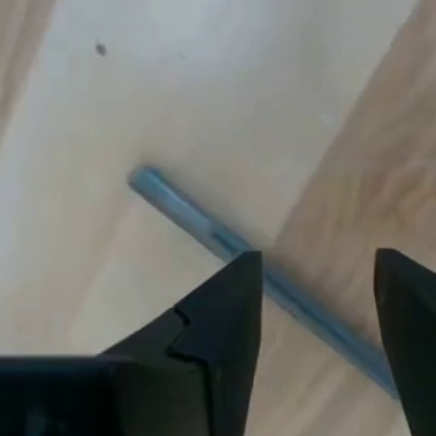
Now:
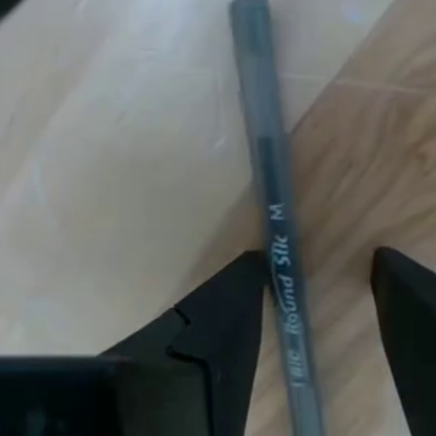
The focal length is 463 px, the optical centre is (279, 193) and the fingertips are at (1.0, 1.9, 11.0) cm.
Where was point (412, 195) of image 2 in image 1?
[395, 240]
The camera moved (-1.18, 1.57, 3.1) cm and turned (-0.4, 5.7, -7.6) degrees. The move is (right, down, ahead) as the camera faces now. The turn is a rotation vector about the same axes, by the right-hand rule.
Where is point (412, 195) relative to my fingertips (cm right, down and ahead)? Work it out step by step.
In image 1: (395, 240)
Lens distortion: small
With the camera's turn undone = (395, 240) rotated by (0.4, -5.7, 7.6) degrees = (340, 248)
Shift in x = 340 − 412 = -72 px
Pixels from centre = 340 − 279 = 61 px
Depth = (focal length × move right − pixels from centre × move ahead) / shift = (463 × (-1.18) − 61 × 3.1) / (-72) = (-546.34 − 189.1) / (-72) = -735.44 / (-72) = 10.2 cm
Right of the camera = (x − centre x) × depth / focal length = (412 − 279) × 10.2 / 463 = 2.9 cm
Down from the camera = (y − centre y) × depth / focal length = (195 − 193) × 10.2 / 463 = 0.0 cm
From the fingertips = (right, down, depth) − fingertips = (2.9, 0.0, 10.2) − (1.0, 1.9, 11.0) = (1.9, -1.9, -0.8) cm
Between the fingers? no
